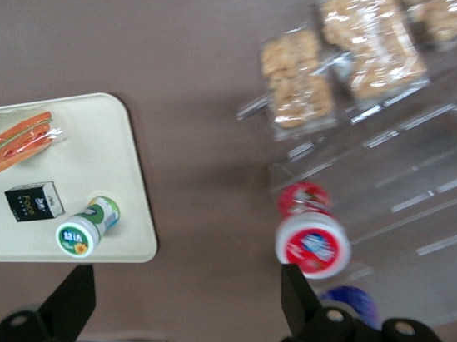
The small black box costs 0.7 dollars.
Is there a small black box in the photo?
Yes, there is
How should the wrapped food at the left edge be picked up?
Gently, without squashing it
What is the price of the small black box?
0.7 dollars
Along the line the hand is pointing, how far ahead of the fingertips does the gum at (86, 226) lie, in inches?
9.6 inches
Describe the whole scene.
A white tray on the left holds a wrapped food item, a small black box and a green and white canister. On the right, a clear plastic rack holds bagged light-brown food, with a red canister and a blue-topped item near its edge. Two dark gripper fingers show at the bottom.
